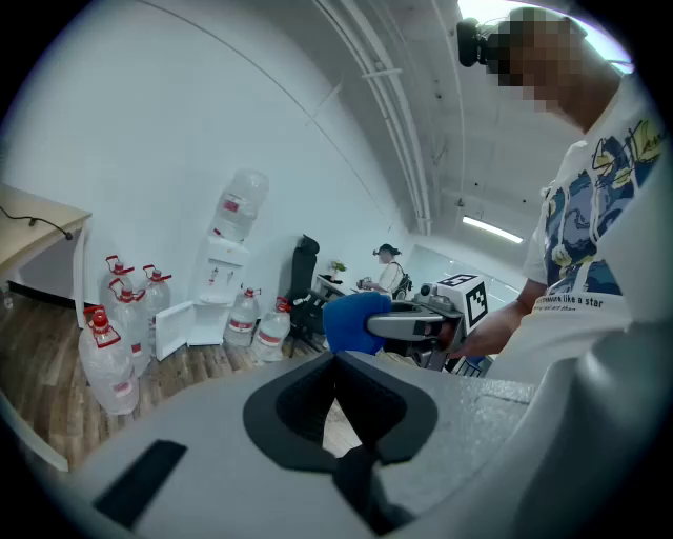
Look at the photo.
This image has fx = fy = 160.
- How far from the camera would you say the surface at (x=314, y=288) is?
- 212cm
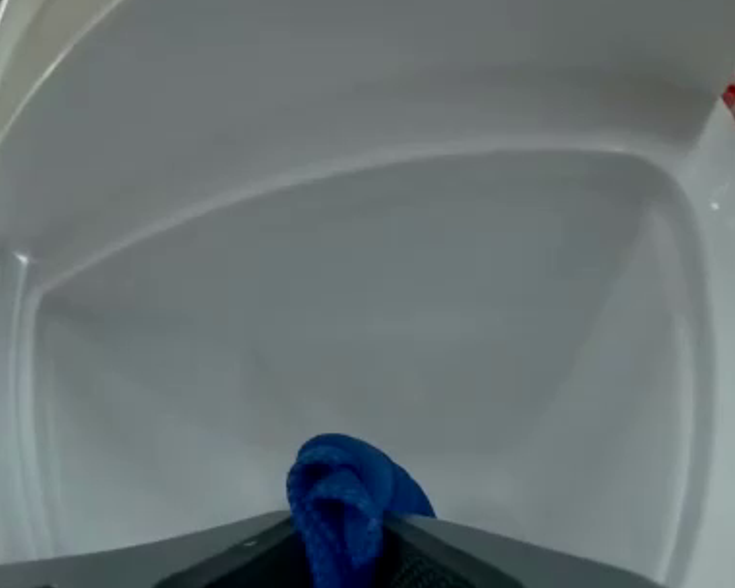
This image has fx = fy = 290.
- How far from the camera would you say the blue cloth at (x=347, y=544) is?
- 7cm
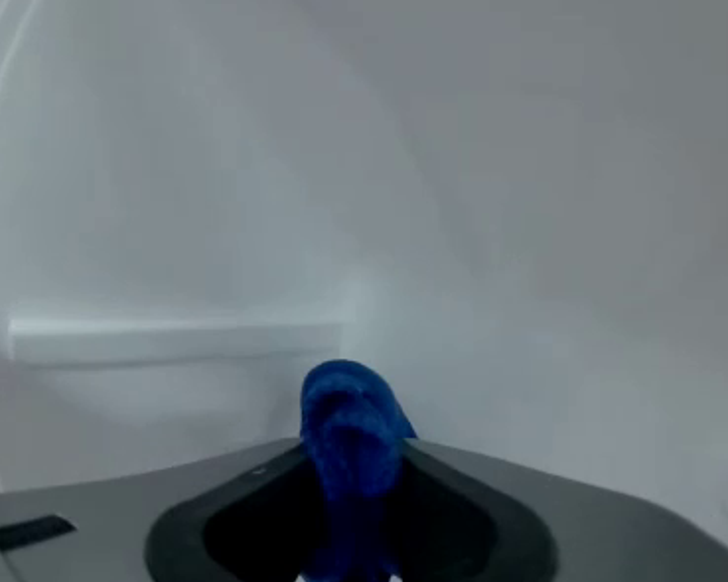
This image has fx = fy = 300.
- How far from the camera would you say the cabinet at (x=561, y=146) is?
- 10cm
